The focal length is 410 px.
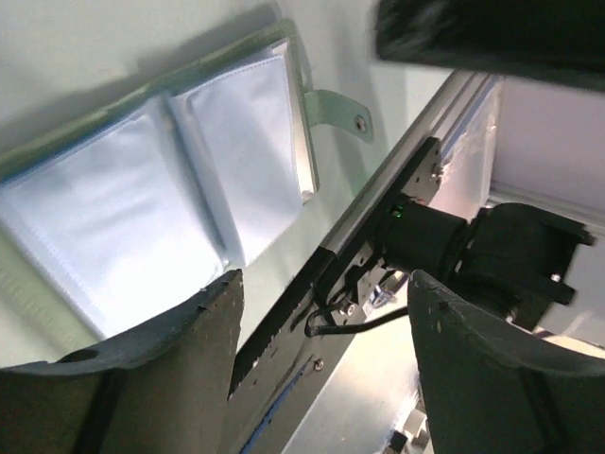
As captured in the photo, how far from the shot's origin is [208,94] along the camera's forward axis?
16.8 centimetres

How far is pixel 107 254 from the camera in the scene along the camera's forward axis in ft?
0.53

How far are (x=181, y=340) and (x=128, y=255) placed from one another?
9.6cm

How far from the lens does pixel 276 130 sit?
207 mm

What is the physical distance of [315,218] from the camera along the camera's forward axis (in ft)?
0.92

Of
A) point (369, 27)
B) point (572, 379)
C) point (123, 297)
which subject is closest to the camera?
point (572, 379)

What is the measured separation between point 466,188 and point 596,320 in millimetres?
310

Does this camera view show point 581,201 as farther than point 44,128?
Yes

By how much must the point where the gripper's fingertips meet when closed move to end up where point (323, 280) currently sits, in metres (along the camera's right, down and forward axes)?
(0.008, 0.021, 0.159)

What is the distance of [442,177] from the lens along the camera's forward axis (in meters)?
0.43

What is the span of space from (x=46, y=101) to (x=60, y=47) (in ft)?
0.06

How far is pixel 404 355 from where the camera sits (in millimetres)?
575

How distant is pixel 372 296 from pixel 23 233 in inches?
12.04

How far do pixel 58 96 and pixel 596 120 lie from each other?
576mm

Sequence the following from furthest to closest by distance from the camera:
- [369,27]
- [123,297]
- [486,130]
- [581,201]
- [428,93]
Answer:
[581,201] > [486,130] > [428,93] > [369,27] > [123,297]

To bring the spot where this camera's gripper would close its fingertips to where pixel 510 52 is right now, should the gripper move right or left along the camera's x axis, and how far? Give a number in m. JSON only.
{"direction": "right", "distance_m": 0.034}

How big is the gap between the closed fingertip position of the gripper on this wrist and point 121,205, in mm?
83

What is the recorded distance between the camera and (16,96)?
0.13 meters

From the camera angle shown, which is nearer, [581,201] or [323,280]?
[323,280]

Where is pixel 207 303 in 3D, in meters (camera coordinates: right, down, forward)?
(-0.025, 0.020, 0.111)

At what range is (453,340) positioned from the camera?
0.306 ft

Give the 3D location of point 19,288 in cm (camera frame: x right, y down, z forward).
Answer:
(-9.7, 2.1, 14.6)

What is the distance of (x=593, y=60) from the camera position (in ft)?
0.25

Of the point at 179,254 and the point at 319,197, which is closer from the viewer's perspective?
the point at 179,254

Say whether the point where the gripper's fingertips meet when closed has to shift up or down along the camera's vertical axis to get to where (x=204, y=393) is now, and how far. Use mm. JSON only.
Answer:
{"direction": "down", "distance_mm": 23}

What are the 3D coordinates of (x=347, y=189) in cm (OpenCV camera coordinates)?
(3.4, -2.7, 29.9)

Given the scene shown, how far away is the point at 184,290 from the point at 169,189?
55 mm
